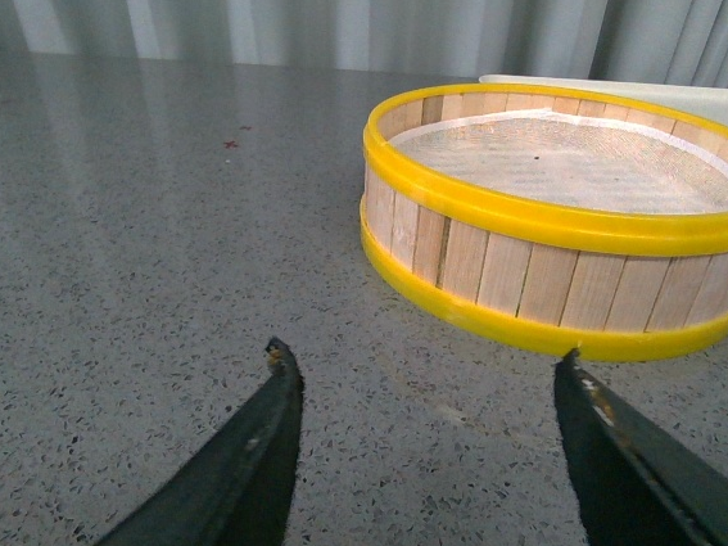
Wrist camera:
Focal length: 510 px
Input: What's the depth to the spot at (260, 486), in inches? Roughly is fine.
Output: 3
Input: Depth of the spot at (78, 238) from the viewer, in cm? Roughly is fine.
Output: 29
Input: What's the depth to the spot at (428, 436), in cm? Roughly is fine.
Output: 18
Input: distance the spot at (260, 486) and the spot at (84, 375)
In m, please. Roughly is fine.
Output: 0.16
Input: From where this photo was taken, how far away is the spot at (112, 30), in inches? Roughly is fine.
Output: 29
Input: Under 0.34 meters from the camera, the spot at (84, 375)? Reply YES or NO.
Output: YES.
